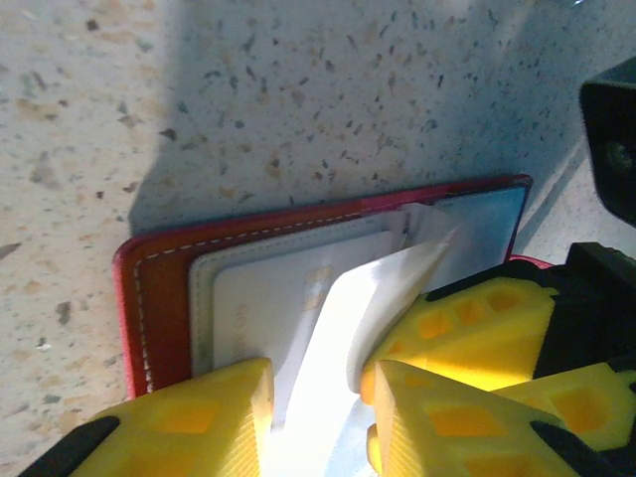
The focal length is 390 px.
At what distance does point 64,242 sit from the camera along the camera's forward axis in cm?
6.2

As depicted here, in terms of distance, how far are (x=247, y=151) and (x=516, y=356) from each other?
10.2 cm

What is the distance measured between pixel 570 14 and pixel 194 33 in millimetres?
144

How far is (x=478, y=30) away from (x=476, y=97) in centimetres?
2.0

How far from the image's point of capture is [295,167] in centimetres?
8.6

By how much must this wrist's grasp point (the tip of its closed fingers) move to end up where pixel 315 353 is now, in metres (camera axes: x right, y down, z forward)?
(-0.002, -0.003, 0.012)

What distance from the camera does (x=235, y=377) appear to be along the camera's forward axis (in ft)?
0.259

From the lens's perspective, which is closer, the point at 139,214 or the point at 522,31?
the point at 139,214

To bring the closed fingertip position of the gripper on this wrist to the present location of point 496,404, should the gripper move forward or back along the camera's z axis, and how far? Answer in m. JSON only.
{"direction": "back", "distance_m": 0.026}

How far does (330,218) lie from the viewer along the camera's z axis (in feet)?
0.308

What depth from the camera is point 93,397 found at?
0.248 ft

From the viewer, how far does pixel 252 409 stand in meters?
0.071

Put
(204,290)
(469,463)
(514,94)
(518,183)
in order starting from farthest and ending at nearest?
(518,183)
(514,94)
(204,290)
(469,463)

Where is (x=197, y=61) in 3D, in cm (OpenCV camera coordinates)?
(-2.0, -3.0, 6.5)

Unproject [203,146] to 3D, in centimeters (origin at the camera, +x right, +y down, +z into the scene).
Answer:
(-2.1, -1.7, 7.1)

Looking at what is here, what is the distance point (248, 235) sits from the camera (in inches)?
3.18

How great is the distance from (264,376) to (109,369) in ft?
0.100

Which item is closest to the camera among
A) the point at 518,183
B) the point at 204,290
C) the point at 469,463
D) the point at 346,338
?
the point at 469,463

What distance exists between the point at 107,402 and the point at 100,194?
4.4 cm

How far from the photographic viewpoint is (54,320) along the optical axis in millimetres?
65

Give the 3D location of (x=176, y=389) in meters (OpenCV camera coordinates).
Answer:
(-0.027, 0.029, 0.073)

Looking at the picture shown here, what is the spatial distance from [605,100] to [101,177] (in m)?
0.118

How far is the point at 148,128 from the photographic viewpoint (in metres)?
0.064

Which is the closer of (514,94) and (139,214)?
(139,214)

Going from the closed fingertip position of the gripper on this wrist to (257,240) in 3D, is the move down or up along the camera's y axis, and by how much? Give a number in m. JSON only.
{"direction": "up", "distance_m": 0.034}

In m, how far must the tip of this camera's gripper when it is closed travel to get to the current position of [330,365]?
0.019

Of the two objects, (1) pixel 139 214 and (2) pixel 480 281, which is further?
(2) pixel 480 281
